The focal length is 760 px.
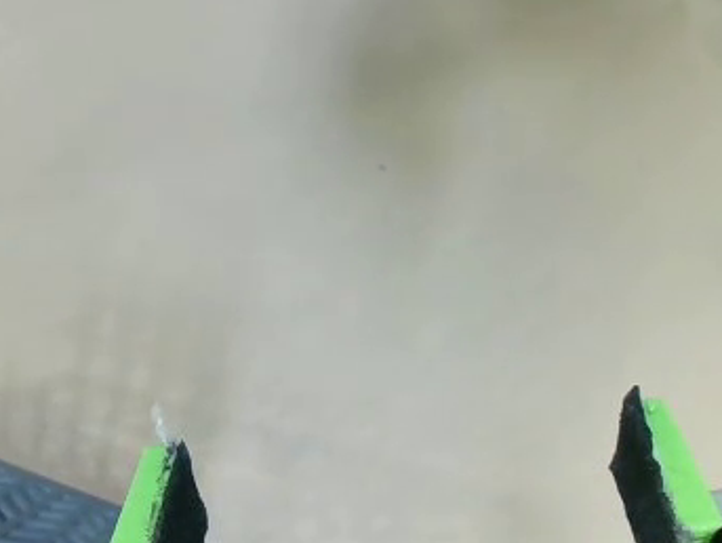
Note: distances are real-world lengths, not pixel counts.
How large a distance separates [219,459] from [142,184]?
0.381 feet

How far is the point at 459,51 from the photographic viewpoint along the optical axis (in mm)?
283

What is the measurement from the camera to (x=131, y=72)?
0.292 m

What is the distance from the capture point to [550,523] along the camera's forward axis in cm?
29.3

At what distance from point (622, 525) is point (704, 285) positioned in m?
0.102

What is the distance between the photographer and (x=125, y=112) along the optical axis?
29.4 cm

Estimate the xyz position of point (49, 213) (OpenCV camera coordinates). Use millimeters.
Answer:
(-129, -24, 299)

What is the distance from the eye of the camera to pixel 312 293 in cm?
29.4

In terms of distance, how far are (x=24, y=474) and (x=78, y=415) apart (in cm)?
3.9

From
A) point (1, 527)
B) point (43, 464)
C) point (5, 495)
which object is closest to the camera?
point (1, 527)

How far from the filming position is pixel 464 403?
292mm

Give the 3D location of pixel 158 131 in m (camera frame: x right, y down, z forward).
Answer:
(-0.080, -0.056, 0.293)

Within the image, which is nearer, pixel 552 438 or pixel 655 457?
pixel 655 457

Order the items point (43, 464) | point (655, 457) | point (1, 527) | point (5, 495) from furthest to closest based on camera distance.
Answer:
point (43, 464)
point (5, 495)
point (1, 527)
point (655, 457)

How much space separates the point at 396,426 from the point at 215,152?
12.8 cm

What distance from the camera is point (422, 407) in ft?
0.964

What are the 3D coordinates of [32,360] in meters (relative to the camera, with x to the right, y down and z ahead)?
(-0.140, 0.039, 0.305)

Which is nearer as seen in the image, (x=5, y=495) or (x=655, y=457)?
(x=655, y=457)

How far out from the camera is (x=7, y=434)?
1.013 feet

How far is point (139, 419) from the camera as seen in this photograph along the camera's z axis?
0.303 metres

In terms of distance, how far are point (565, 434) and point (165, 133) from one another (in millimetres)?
198

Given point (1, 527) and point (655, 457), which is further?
point (1, 527)

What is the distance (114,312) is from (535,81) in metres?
0.191
